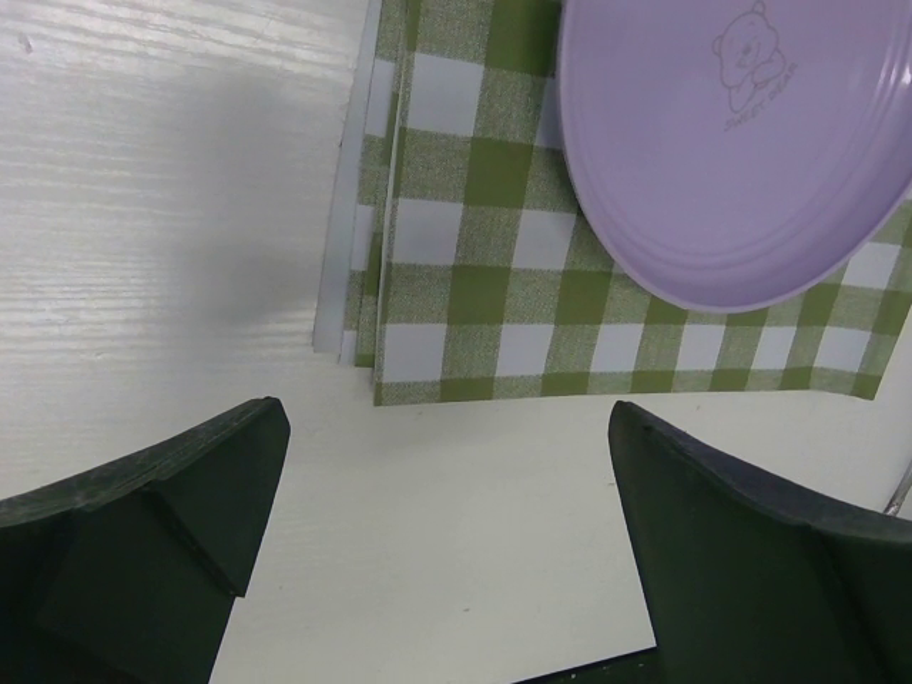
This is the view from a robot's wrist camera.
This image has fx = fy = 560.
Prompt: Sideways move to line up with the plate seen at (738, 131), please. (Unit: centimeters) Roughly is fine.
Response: For the plate seen at (738, 131): 12 centimeters right.

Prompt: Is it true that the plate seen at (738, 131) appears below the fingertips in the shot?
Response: No.

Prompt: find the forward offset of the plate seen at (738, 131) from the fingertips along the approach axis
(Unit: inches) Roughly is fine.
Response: Close to 5 inches.

